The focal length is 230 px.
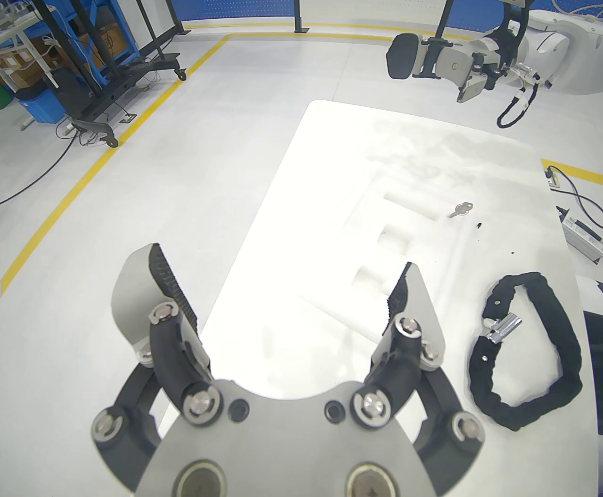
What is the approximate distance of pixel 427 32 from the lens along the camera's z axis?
2.242m

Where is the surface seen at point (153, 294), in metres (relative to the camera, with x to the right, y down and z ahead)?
(-0.053, 0.016, 0.086)

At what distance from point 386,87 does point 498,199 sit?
1.843 metres

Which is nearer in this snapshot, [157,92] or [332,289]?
[332,289]

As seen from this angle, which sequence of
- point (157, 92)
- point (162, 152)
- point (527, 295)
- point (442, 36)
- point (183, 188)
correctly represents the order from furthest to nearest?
point (442, 36), point (157, 92), point (162, 152), point (183, 188), point (527, 295)

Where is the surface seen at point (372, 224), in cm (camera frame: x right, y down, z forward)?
(14.3, -4.9, 38.3)

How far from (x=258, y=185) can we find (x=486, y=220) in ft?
3.679

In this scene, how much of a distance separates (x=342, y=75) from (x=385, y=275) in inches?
88.30

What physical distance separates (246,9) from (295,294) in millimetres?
3575

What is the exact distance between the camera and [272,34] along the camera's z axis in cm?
248.2

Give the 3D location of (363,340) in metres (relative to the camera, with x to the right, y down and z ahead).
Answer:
(0.107, 0.125, 0.320)

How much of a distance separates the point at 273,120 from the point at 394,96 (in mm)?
967

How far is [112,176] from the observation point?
1471 millimetres

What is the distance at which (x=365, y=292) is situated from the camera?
323 mm

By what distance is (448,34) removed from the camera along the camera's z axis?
2155 mm

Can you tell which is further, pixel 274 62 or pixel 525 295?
pixel 274 62

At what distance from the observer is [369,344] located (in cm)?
31.7

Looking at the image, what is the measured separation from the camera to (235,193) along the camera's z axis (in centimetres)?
130.7

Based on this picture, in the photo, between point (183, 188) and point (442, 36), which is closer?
point (183, 188)

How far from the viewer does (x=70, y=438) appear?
0.759 m

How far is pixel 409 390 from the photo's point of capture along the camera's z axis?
2.70 inches

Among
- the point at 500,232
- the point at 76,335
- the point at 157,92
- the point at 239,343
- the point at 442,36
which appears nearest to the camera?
the point at 239,343

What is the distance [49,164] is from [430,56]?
2.493m
